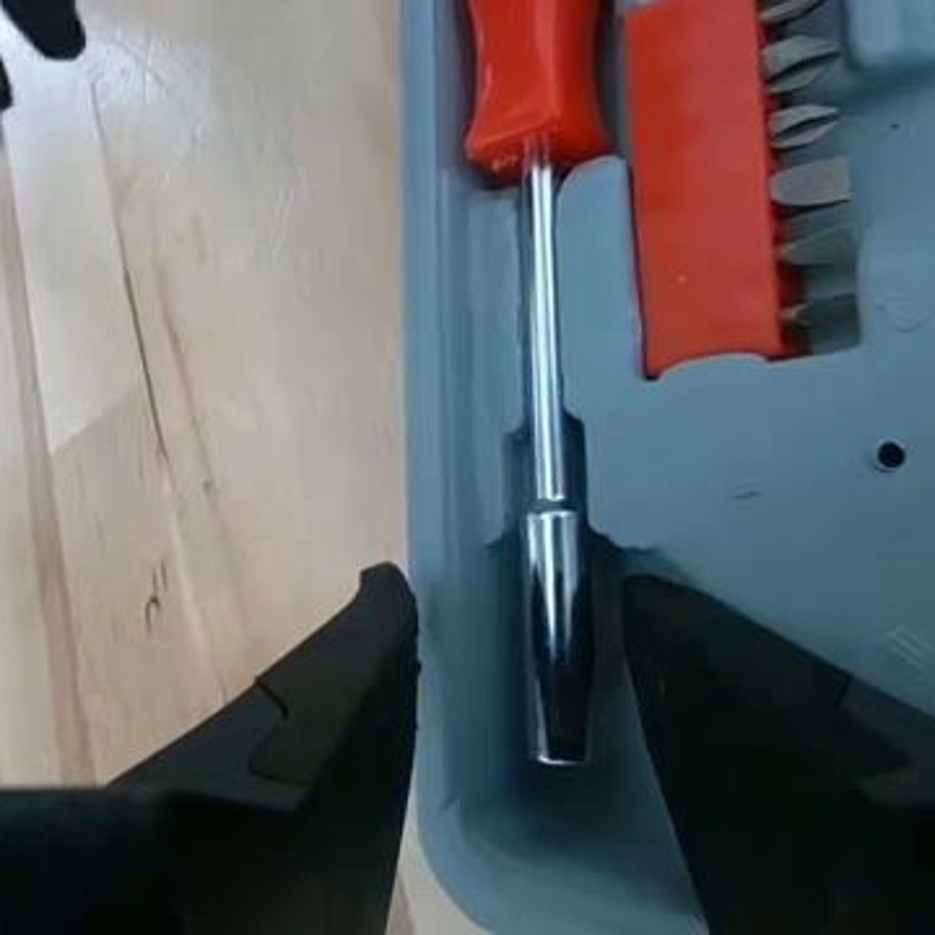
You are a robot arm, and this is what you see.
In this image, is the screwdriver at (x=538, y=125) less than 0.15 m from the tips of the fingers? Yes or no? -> yes
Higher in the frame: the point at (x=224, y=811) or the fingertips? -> the fingertips
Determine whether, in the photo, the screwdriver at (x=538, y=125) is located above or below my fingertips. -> above
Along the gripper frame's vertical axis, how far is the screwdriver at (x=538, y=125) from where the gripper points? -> 0.059 m up
